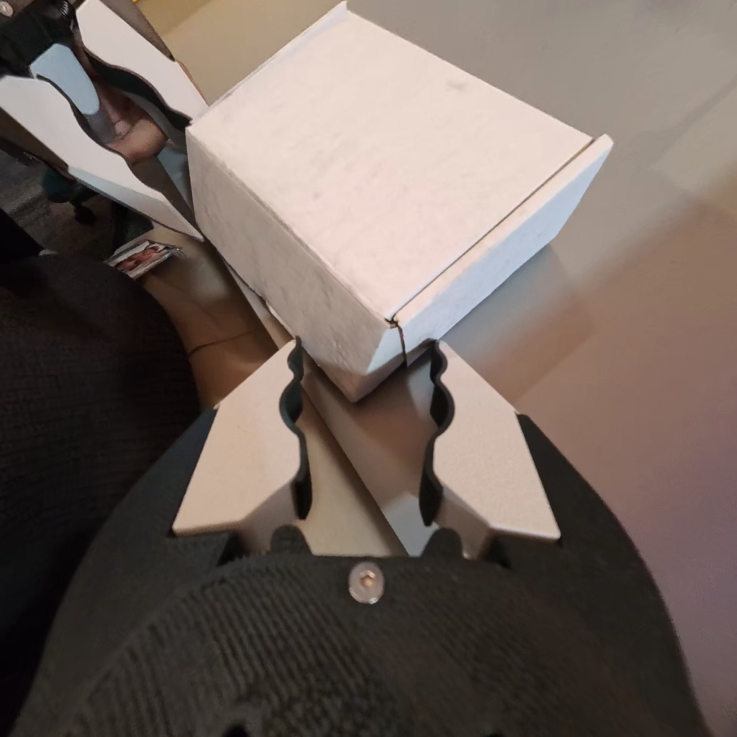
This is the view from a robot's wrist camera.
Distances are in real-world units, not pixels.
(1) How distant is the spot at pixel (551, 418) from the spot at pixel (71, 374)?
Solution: 23.6 centimeters
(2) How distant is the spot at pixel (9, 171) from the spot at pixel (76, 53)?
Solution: 212.2 centimeters
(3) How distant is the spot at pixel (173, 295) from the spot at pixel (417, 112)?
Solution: 23.9 centimeters
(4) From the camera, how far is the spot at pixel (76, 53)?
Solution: 17.1 centimeters
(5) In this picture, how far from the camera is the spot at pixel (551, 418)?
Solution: 13.9 centimeters
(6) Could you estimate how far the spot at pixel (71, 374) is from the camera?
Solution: 15.9 centimeters
